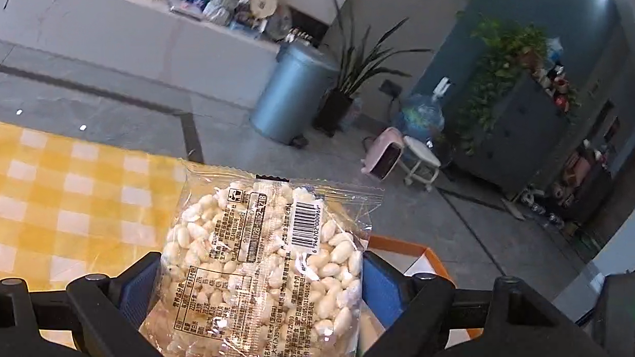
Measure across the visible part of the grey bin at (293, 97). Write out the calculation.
Physical span: about 24.0 cm
Edge pixels: (267, 82), (321, 105)
Span in pixels = sqrt((321 - 267)^2 + (105 - 82)^2) = 59 px
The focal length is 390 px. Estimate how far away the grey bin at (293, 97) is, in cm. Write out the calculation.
Distance = focal length * physical span / span in pixels = 390 * 24.0 / 59 = 158.6 cm
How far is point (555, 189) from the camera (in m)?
3.552
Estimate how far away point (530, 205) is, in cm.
320.1
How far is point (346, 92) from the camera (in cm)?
193.5
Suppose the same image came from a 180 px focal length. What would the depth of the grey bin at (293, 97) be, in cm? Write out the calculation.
Distance = focal length * physical span / span in pixels = 180 * 24.0 / 59 = 73.2 cm
